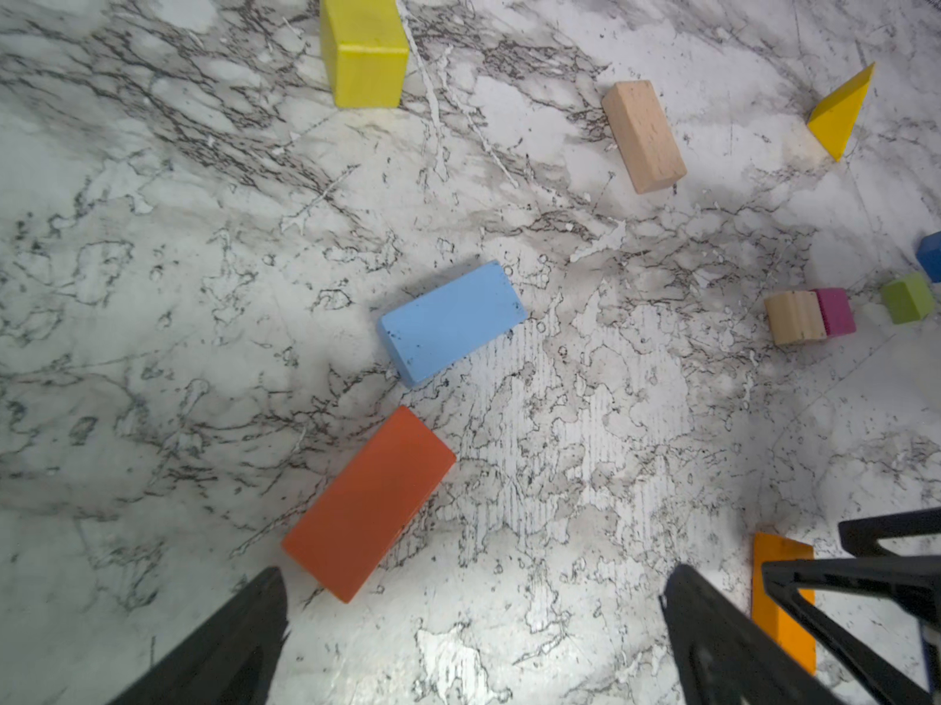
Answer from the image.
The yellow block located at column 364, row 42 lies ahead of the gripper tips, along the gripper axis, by 135 millimeters.
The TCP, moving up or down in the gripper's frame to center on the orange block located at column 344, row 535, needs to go 23 millimeters down.
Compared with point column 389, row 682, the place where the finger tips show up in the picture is higher.
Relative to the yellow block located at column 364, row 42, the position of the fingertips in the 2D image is lower.
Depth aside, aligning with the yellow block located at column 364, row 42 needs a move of 41 millimeters to the left and 124 millimeters up.
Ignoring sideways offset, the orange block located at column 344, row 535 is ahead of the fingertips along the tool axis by 36 millimeters.
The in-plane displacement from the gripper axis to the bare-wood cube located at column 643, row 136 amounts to 101 millimeters to the right and 95 millimeters up.
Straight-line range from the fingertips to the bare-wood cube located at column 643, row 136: 240 millimeters.
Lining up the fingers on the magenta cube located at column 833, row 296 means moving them 241 millimeters to the right and 8 millimeters up.
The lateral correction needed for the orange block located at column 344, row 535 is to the left.
